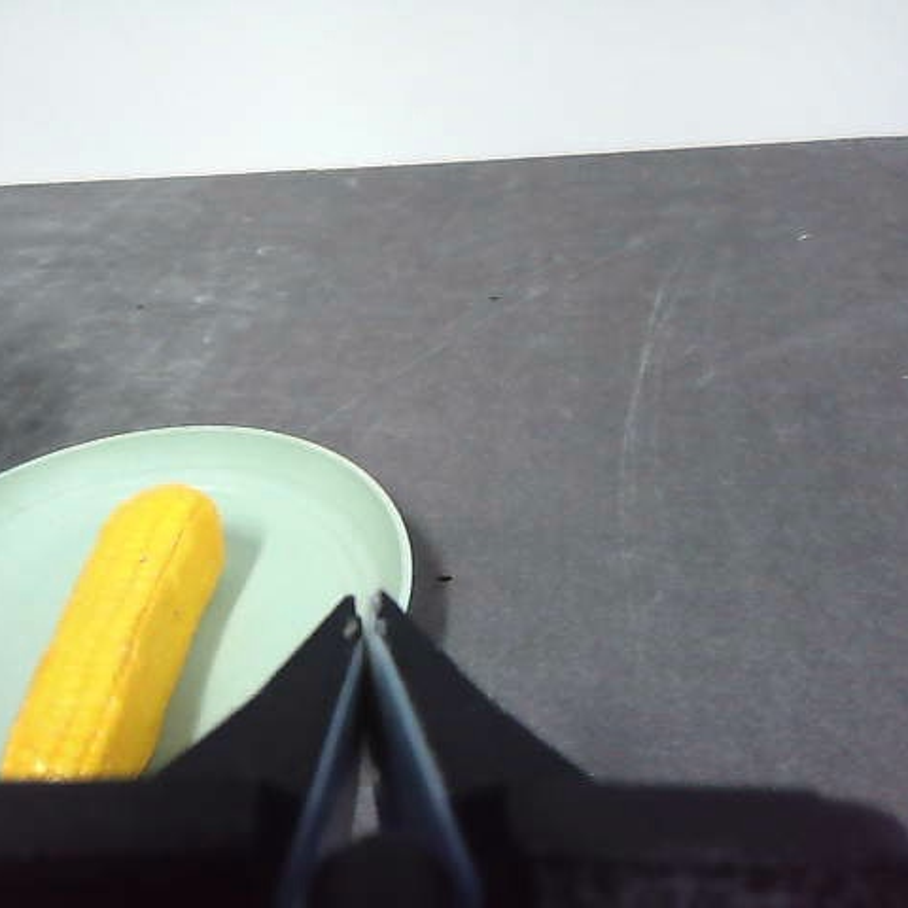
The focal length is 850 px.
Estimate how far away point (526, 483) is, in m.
0.36
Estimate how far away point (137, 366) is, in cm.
48.5
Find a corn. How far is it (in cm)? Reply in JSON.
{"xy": [89, 723], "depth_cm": 22.8}
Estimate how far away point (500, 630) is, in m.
0.29
